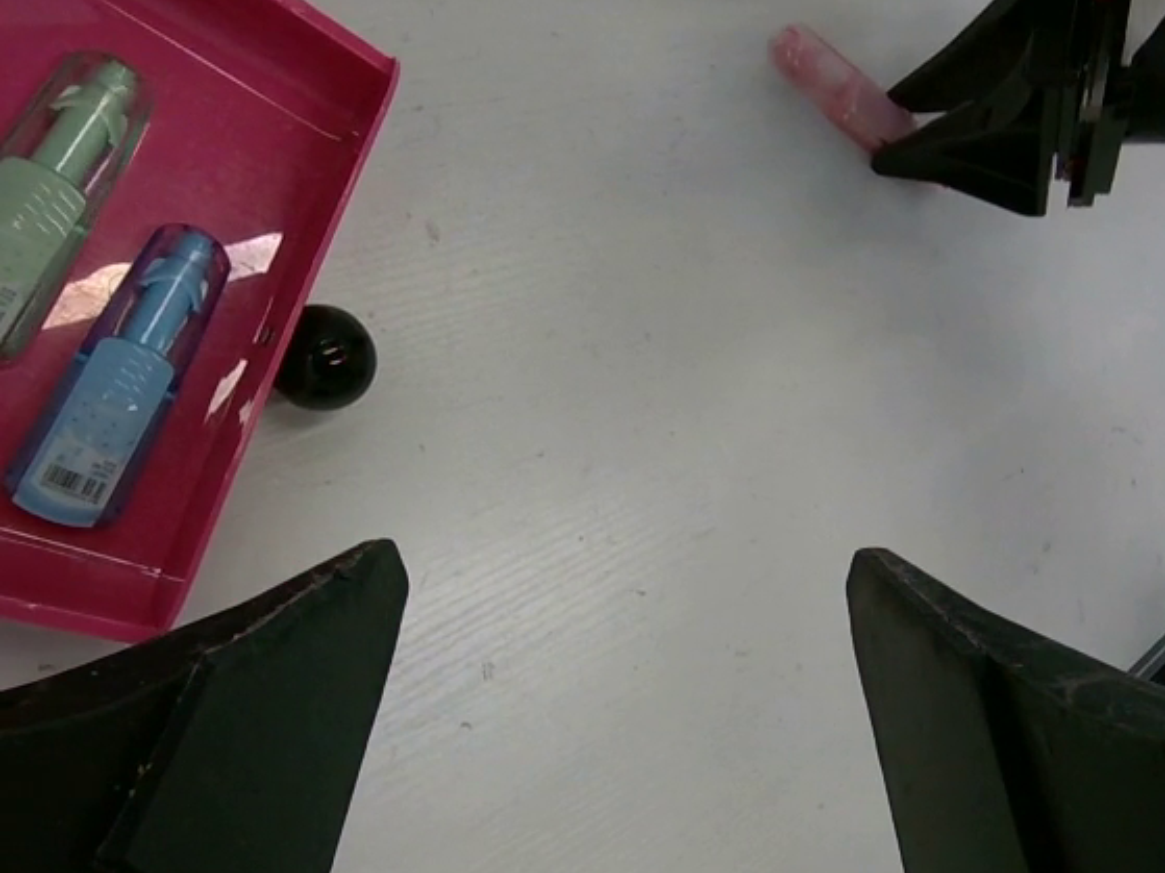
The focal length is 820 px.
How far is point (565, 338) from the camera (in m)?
0.303
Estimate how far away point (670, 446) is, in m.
0.327
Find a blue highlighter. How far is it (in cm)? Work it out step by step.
Position in the image: (76, 469)
Edges: (49, 520), (203, 234)
Apparent span = √((203 - 49)² + (520 - 234)²) = 325 px
True span ≈ 8.4 cm
Depth = focal length · true span / apparent span = 820 · 8.4 / 325 = 21.2 cm
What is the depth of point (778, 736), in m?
0.355
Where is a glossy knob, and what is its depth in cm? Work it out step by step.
Position in the image: (326, 371)
Edges: (311, 409), (349, 314)
Apparent span = √((349 - 311)² + (409 - 314)²) = 102 px
True span ≈ 2.9 cm
Depth = focal length · true span / apparent span = 820 · 2.9 / 102 = 23.3 cm
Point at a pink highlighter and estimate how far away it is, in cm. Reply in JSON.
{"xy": [845, 94], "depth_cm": 37.3}
